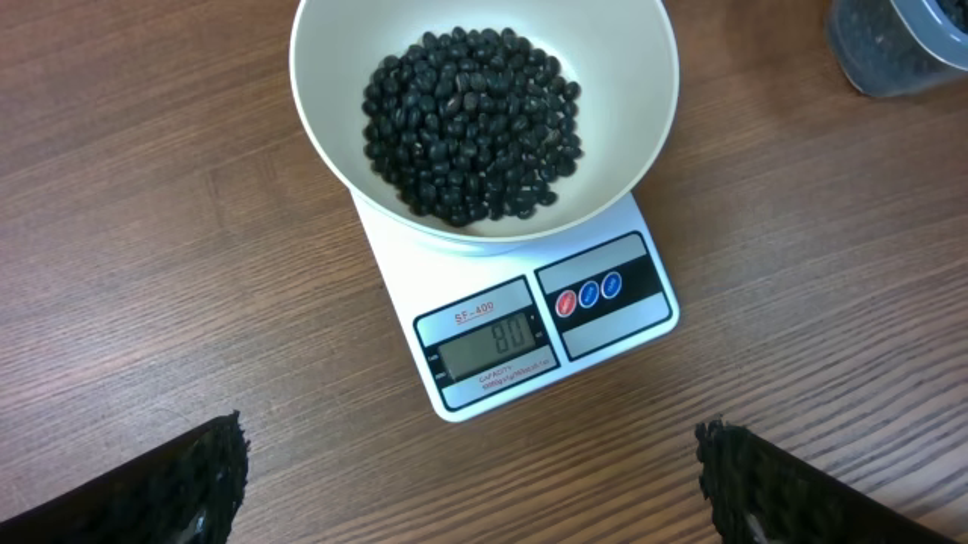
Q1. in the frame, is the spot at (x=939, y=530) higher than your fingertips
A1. nope

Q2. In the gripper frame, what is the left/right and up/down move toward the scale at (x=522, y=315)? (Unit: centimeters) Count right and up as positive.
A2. 2.0, -6.9

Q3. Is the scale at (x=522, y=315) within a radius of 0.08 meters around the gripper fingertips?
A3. nope

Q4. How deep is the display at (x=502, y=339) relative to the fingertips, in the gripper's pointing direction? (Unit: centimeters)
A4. 15.8

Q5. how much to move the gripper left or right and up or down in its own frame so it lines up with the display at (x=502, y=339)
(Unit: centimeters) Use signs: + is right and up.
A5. 0.9, -8.0

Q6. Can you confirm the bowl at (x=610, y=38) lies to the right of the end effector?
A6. yep

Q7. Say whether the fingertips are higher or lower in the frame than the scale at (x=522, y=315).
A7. lower

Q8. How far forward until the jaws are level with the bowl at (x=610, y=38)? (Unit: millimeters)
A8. 208

